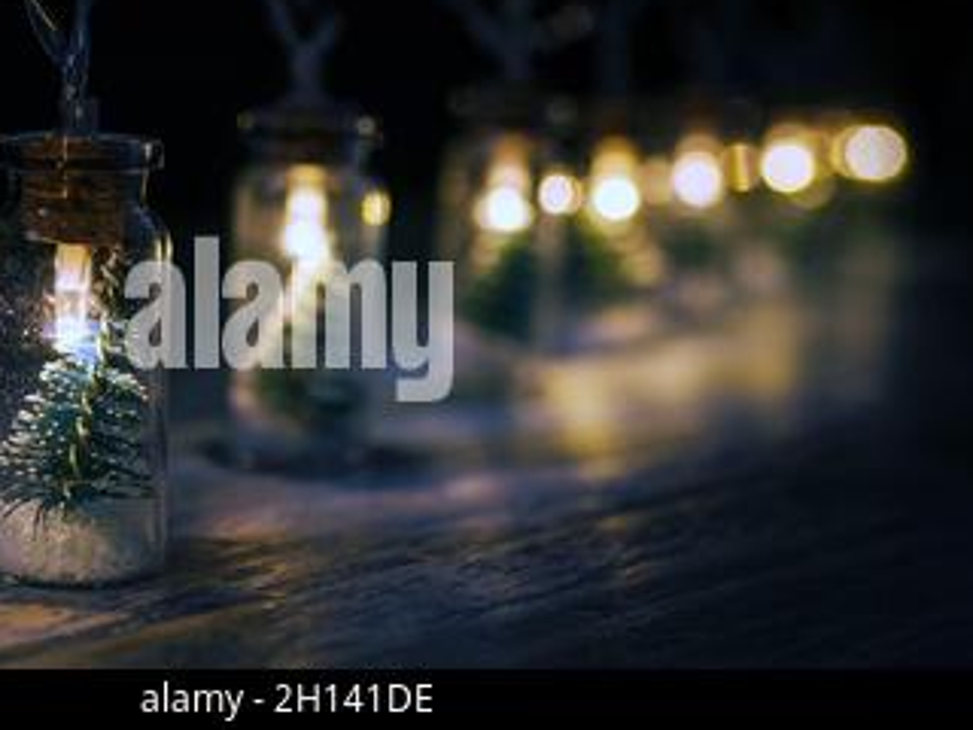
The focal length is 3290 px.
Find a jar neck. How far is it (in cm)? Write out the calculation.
Pixel: (80, 190)
Endpoints: (10, 187), (144, 190)
Span in pixels = √((144 − 10)² + (190 − 187)²) = 134 px
Actual span ≈ 1.5 cm
Distance = focal length × actual span ÷ span in pixels = 3290 × 1.5 ÷ 134 = 36.8 cm
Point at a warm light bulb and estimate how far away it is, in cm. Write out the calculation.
Pixel: (71, 299)
Endpoints: (71, 244), (71, 351)
Span in pixels = 351 − 244 = 107 px
Actual span ≈ 1.2 cm
Distance = focal length × actual span ÷ span in pixels = 3290 × 1.2 ÷ 107 = 36.9 cm
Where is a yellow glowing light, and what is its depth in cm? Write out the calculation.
Pixel: (305, 220)
Endpoints: (305, 171), (308, 266)
Span in pixels = √((308 − 305)² + (266 − 171)²) = 95 px
Actual span ≈ 1.2 cm
Distance = focal length × actual span ÷ span in pixels = 3290 × 1.2 ÷ 95 = 41.6 cm
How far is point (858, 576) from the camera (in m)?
0.378
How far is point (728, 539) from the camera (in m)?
0.395
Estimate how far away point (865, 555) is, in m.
0.389
